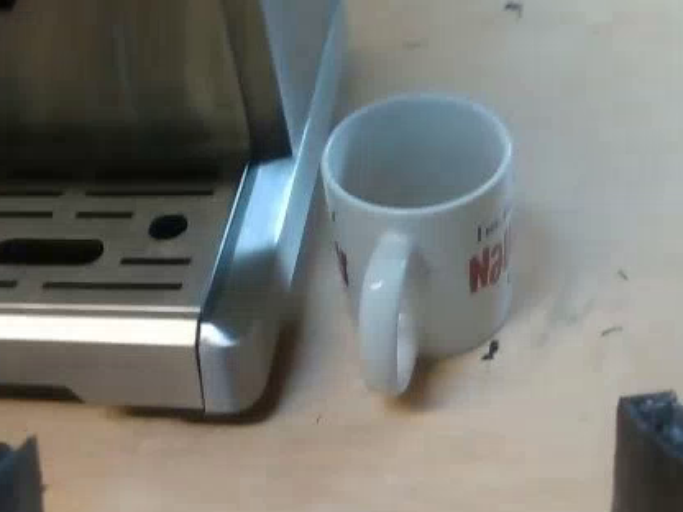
Prompt: If I'm looking through this camera, how far away is the spot at pixel (283, 125) (cm)? Answer in JSON.
Response: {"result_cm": 49.6}

Prompt: How far into the scene is the spot at pixel (470, 71), counting from the camera (cm)? Answer in JSON.
Response: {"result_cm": 63.0}

Prompt: From the camera, how far is the spot at pixel (669, 84) (cm)? Answer in JSON.
Response: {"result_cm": 59.8}

Prompt: Please report the distance between the lens and the spot at pixel (17, 199). (in cm) Answer in JSON.
Response: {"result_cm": 49.9}

